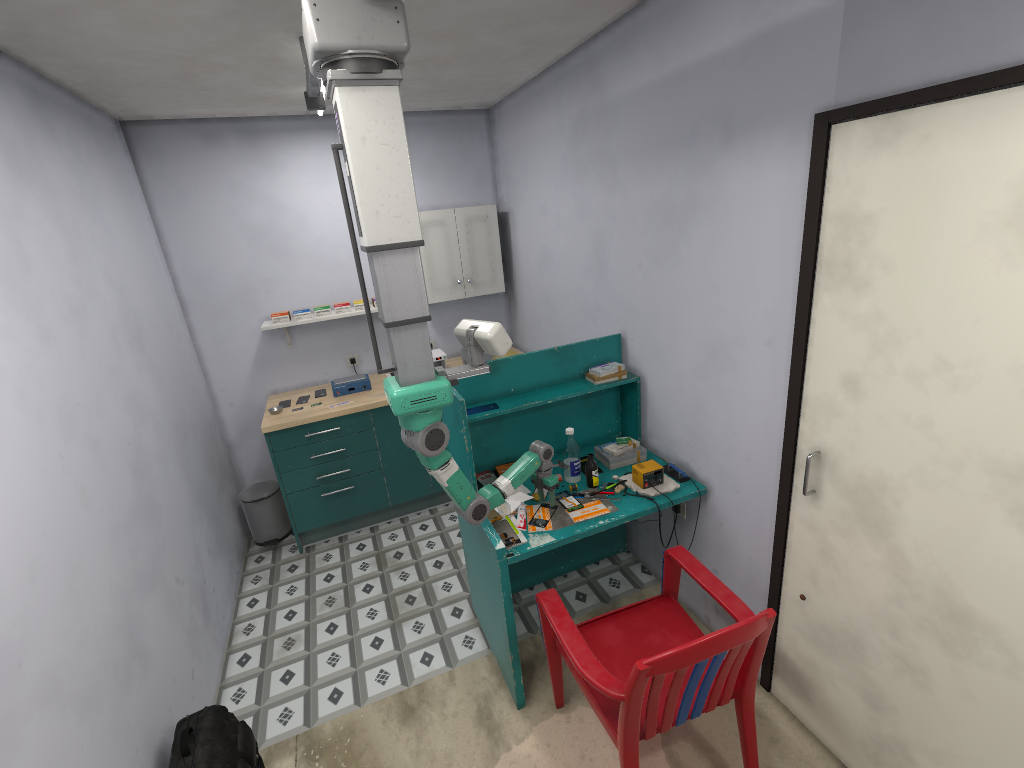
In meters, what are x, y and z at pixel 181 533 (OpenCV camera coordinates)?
(-1.503, 0.680, 2.197)

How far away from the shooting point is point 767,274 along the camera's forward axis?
154.3 centimetres

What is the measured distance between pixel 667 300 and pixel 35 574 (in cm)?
218.8

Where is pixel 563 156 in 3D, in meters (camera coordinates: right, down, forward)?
(0.271, -1.199, 2.545)

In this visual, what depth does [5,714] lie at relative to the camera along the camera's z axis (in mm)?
1044

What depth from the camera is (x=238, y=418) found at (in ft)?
10.737

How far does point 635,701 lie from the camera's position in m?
1.300

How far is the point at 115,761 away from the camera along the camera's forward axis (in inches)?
53.99

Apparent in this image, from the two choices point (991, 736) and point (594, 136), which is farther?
point (594, 136)

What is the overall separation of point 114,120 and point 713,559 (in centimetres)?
372.2

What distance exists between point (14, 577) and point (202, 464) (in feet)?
5.376

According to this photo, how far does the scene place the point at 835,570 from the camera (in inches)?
60.51

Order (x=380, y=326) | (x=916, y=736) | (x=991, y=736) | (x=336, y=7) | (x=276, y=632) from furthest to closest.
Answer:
1. (x=380, y=326)
2. (x=276, y=632)
3. (x=916, y=736)
4. (x=991, y=736)
5. (x=336, y=7)

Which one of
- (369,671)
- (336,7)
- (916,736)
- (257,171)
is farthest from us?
(257,171)

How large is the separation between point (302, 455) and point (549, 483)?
1.771 meters

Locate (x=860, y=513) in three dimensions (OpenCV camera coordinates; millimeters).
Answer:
(1022, 380, 1416)

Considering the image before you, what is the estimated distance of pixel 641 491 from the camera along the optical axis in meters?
2.023

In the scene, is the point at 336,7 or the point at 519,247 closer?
the point at 336,7

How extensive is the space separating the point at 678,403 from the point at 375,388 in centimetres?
197.2

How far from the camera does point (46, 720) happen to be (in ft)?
3.785

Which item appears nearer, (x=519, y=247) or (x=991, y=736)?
(x=991, y=736)

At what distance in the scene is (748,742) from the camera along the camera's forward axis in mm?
1552

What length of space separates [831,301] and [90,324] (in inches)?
99.04
